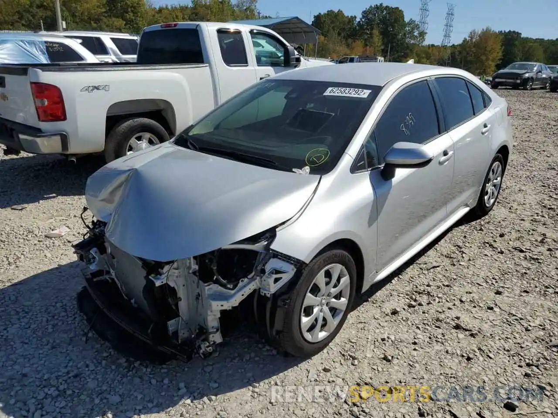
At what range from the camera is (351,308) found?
10.7ft

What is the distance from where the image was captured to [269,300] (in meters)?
2.46

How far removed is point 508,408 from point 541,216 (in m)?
3.39

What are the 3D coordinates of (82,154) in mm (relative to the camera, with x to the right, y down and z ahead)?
(-2408, -669, 5383)

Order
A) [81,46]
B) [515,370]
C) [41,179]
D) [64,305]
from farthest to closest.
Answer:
[81,46]
[41,179]
[64,305]
[515,370]

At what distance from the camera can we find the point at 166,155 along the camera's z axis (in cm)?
331

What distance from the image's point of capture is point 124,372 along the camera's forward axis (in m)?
2.73

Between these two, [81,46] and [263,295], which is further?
[81,46]

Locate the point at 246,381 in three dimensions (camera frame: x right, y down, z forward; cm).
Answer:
(-20, 105, 269)

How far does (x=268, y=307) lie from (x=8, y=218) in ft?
12.8

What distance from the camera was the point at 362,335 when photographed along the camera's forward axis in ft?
10.2

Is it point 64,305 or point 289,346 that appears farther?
point 64,305

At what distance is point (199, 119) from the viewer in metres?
3.95

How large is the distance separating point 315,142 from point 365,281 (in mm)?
1037

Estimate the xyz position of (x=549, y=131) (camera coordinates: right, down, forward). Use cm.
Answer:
(646, -186, 1052)

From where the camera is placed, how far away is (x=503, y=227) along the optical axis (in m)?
4.85

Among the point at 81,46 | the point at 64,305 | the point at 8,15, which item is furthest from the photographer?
the point at 8,15

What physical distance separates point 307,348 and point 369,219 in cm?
92

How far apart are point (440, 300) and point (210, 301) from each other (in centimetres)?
203

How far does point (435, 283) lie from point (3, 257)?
3.95m

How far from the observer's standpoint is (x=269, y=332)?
8.38ft

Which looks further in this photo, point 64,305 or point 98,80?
point 98,80

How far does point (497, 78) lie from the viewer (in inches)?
928
